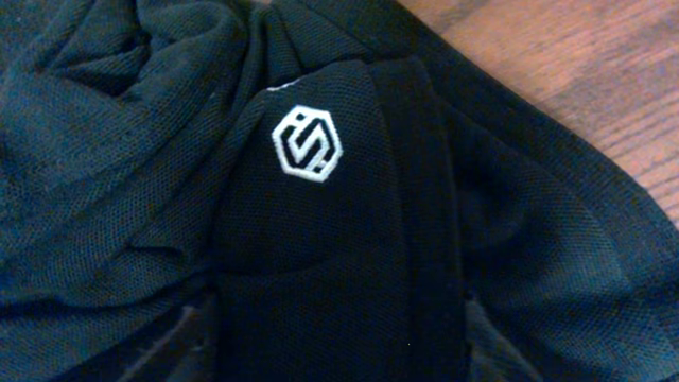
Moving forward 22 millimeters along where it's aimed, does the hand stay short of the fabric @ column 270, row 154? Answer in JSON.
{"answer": false}
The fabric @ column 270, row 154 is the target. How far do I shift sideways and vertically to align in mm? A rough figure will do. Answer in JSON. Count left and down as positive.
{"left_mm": 17, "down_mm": -43}
